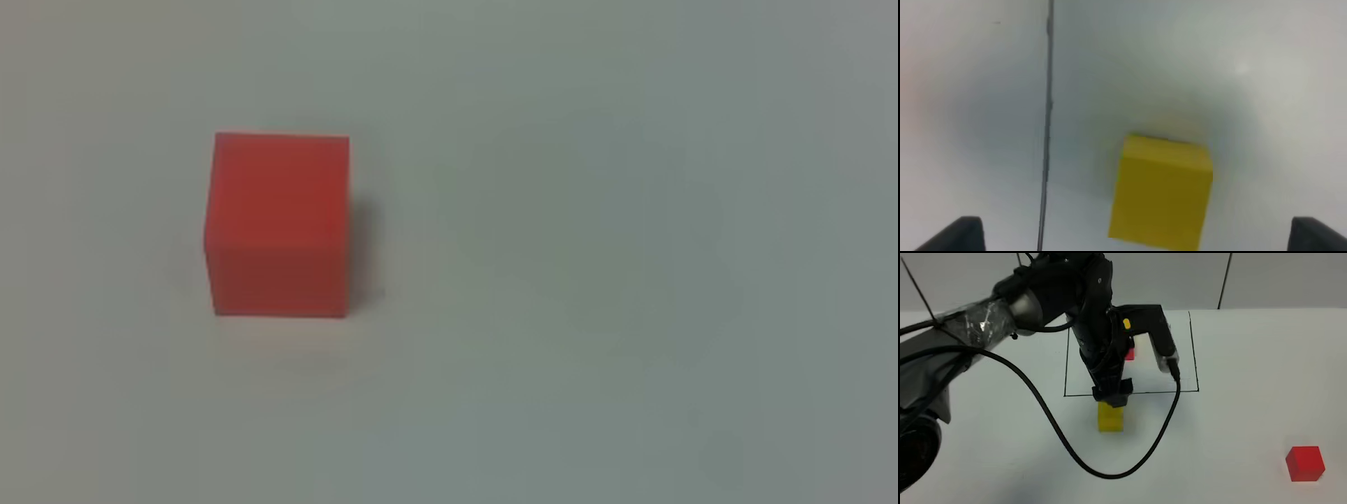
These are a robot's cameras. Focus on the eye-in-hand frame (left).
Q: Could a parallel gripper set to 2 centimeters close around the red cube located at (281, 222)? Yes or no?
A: No.
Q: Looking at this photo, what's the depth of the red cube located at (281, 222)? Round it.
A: Its depth is about 39 centimeters.
